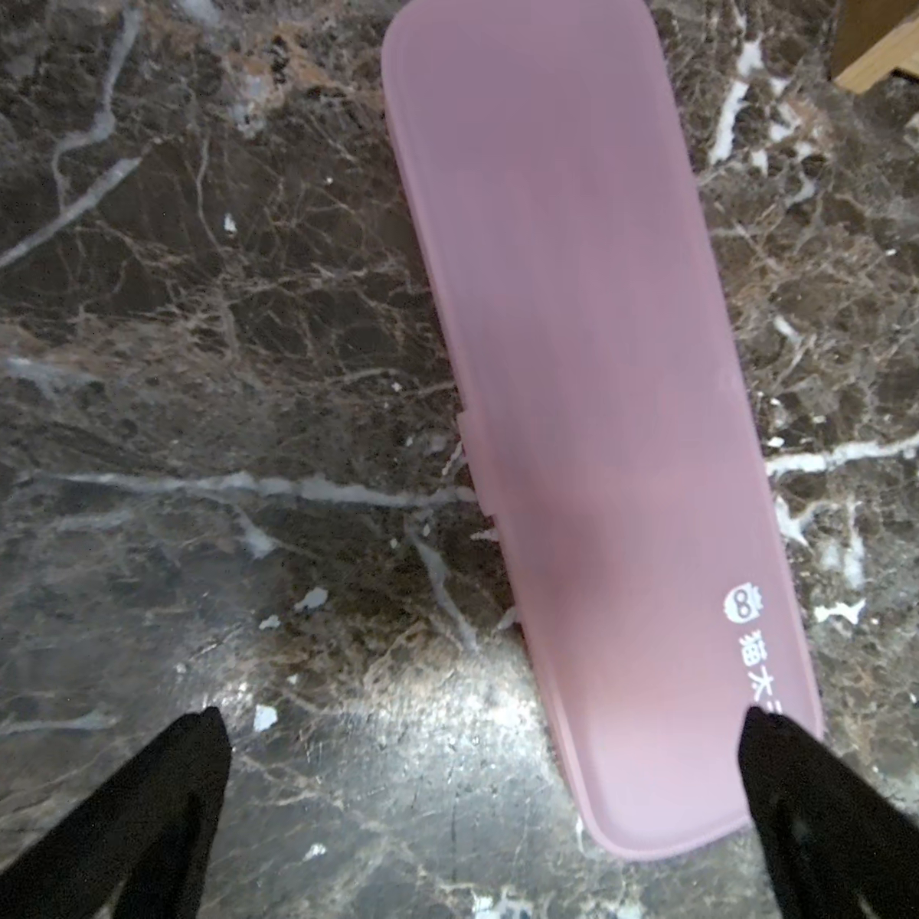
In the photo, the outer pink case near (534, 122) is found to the right of the gripper.
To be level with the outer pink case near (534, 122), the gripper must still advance 94 mm.
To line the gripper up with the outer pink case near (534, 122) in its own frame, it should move 11 mm right and 98 mm up.
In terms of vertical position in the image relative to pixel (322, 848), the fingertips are further up.
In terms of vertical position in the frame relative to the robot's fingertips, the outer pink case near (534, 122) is further up.
